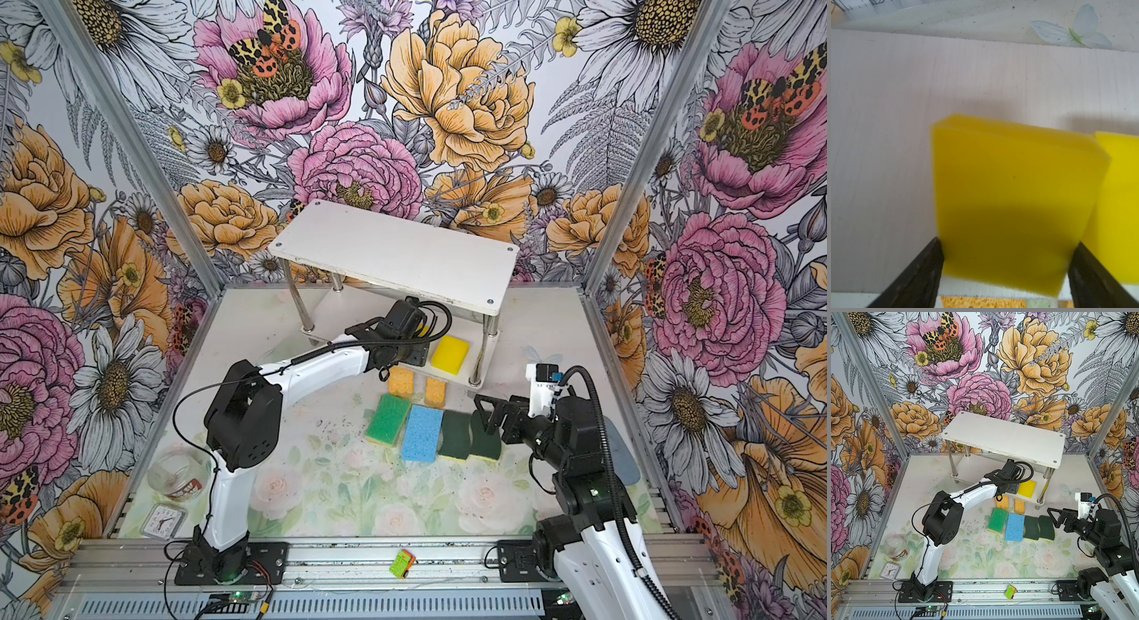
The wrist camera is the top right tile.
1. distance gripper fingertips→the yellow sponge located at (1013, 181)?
1.8 in.
